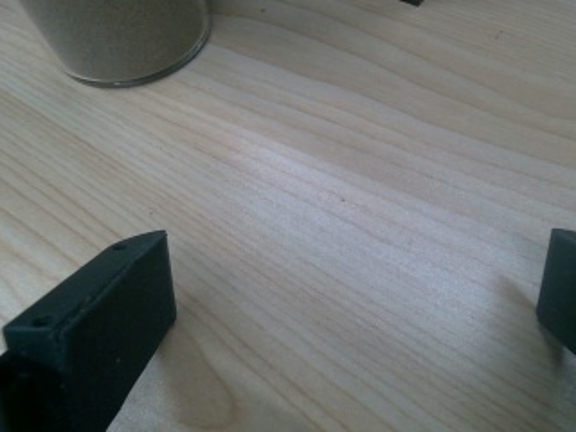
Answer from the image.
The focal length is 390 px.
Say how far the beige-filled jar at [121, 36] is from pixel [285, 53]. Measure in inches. approximately 1.6 inches
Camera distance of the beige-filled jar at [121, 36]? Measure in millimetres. approximately 95 millimetres
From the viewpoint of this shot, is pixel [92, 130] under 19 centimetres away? yes
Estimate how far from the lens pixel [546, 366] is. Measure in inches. approximately 2.7 inches
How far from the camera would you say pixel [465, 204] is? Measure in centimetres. approximately 8.4 centimetres
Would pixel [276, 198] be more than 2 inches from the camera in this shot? yes
